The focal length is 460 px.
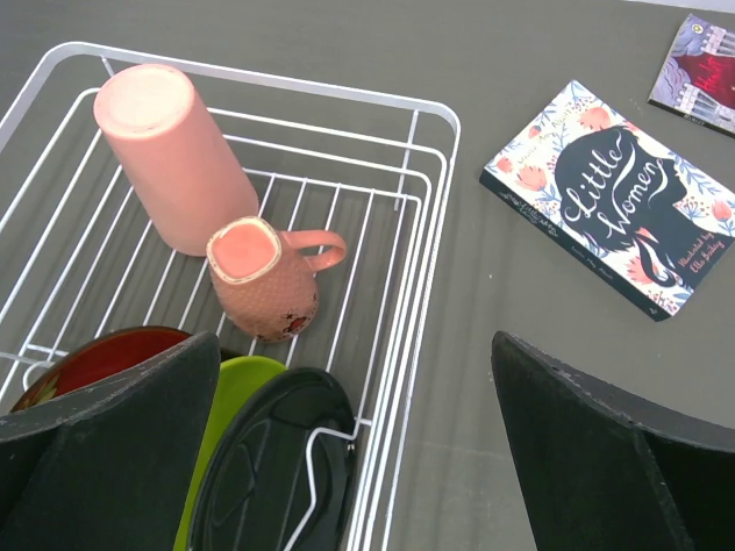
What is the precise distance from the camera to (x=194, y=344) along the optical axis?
0.422 ft

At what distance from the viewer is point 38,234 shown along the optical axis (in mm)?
400

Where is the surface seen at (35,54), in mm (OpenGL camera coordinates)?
(-353, 236, -481)

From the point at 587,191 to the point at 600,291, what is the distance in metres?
0.09

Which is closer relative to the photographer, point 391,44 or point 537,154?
point 537,154

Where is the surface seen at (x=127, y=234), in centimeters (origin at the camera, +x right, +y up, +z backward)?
(-21.3, 3.7, -40.0)

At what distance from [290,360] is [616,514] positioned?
0.987ft

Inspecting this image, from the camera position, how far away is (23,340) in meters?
0.36

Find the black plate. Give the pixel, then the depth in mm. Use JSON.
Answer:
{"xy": [272, 462], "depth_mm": 240}

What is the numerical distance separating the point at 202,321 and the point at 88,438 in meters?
0.31

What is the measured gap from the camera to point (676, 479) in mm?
63

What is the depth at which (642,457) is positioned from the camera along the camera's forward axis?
7.0cm

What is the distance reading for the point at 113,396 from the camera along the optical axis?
0.293 feet

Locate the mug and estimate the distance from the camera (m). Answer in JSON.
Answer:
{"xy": [261, 280], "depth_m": 0.272}

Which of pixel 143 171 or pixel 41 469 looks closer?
pixel 41 469

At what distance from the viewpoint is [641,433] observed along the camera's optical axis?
0.237 ft

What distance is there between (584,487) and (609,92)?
0.50 m

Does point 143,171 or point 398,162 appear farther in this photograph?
point 398,162

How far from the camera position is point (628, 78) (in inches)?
18.96
